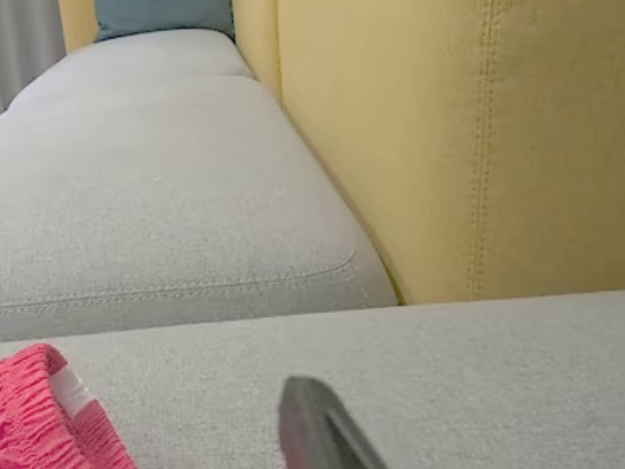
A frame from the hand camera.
Prompt: How much distance separates the camera from pixel (380, 411) in cm?
Response: 35 cm

Prompt: Please compute the straight-line distance between pixel (461, 329) and pixel (89, 86). Use cm.
Response: 133 cm

Prompt: How far is pixel (540, 171) from where the picture was taken in cm?
Response: 60 cm

Prompt: Estimate depth: pixel (173, 94). Use cm.
Response: 136 cm

Prompt: Please determine whether pixel (579, 216) is closer to the camera than pixel (89, 86). True or false?
Response: true

